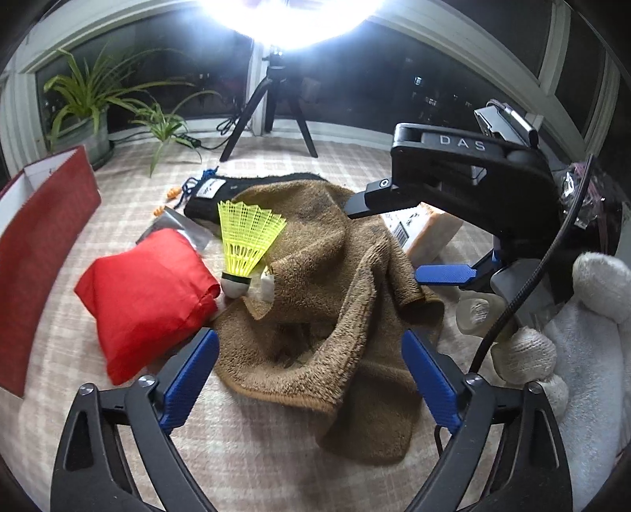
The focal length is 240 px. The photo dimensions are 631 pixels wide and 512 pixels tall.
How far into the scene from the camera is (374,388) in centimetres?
16.8

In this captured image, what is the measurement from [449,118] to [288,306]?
0.678m

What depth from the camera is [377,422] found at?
0.500 feet

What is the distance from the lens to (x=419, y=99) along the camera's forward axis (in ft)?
1.523

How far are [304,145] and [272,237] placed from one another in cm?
31.4

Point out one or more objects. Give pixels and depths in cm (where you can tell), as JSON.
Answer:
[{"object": "yellow shuttlecock", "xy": [247, 240], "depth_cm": 20.8}, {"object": "red cushion", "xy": [146, 292], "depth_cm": 14.8}, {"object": "ring light tripod", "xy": [272, 114]}, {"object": "crumpled brown towel", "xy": [327, 300], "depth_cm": 18.7}, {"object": "black fabric pouch", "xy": [235, 190]}]

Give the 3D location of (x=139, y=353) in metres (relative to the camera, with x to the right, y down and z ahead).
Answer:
(-0.117, 0.063, 0.127)

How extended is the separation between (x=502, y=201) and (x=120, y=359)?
0.240 metres

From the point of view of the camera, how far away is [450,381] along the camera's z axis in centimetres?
6.7

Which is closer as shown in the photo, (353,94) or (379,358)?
(379,358)

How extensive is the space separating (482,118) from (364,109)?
46.5 centimetres

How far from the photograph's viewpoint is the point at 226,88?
39.5 cm

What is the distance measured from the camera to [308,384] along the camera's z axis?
104 millimetres

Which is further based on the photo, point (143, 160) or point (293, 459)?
point (143, 160)

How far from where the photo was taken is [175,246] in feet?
0.629

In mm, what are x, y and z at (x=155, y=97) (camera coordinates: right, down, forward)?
(-338, -359, 356)

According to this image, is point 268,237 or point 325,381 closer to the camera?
point 325,381

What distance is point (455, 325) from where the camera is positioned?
0.746 feet
